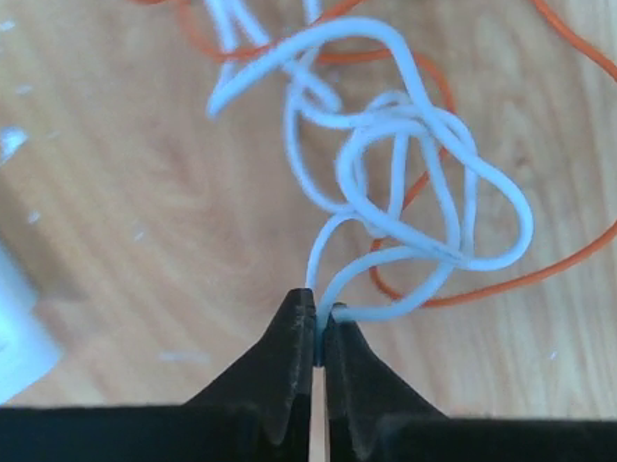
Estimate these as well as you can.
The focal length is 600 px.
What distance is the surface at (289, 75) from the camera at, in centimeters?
14.7 centimeters.

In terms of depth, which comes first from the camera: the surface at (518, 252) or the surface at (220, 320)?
The surface at (518, 252).

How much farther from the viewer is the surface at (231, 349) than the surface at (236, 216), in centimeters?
3.5 centimeters.

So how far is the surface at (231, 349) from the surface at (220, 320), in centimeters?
1.3 centimeters.

